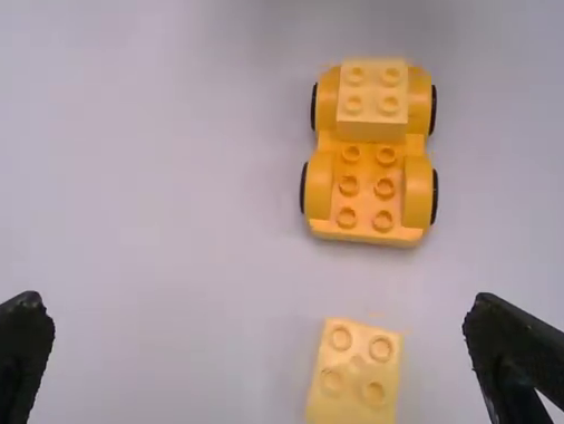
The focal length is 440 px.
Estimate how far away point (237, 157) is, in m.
0.247
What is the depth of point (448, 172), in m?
0.219
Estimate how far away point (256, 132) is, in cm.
25.3
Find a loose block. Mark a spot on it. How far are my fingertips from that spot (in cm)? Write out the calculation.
Where the fingertips would meet: at (255, 318), depth ≈ 9.5 cm
Loose block: at (356, 373), depth ≈ 16.8 cm
Ahead = object depth - fingertip depth = 16.8 - 9.5 = 7.3 cm
Right of the fingertips ≈ 3.9 cm
Down from the fingertips ≈ 4.8 cm
Total distance = sqrt(ahead^2 + right^2 + down^2) = sqrt(7.3^2 + 3.9^2 + 4.8^2) = 9.6 cm
